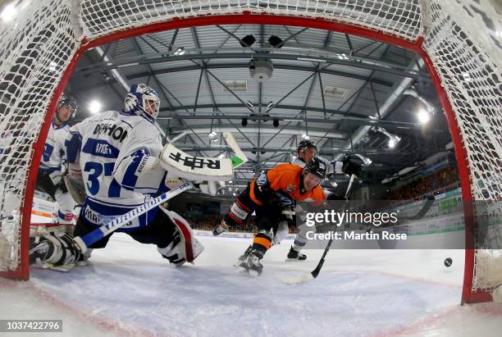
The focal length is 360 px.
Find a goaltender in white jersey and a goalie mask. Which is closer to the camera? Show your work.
Goaltender in white jersey: pixel (122, 183), depth ≈ 203.3 cm
Goalie mask: pixel (142, 102), depth ≈ 224.6 cm
Compare the depths: 203.3 < 224.6
Answer: goaltender in white jersey
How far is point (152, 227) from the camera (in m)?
2.229
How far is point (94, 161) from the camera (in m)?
2.135
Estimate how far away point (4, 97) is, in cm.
167.5
